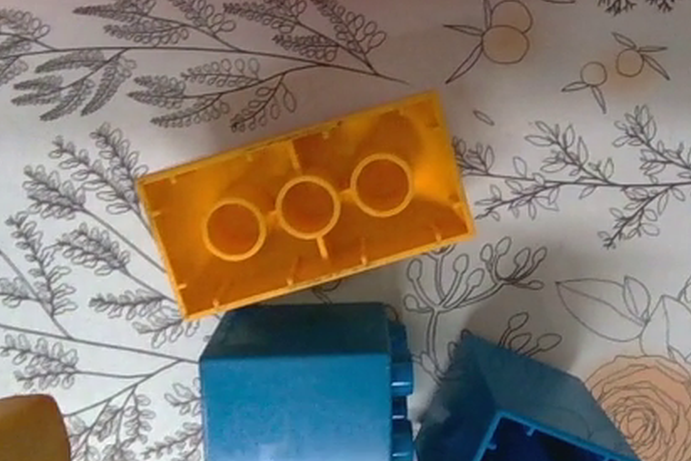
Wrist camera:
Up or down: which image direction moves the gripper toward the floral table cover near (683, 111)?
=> Up.
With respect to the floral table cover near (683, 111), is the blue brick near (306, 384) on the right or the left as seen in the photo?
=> Left.
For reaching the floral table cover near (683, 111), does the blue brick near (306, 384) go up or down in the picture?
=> Up.
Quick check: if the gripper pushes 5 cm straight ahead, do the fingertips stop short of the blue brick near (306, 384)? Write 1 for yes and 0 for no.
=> 0
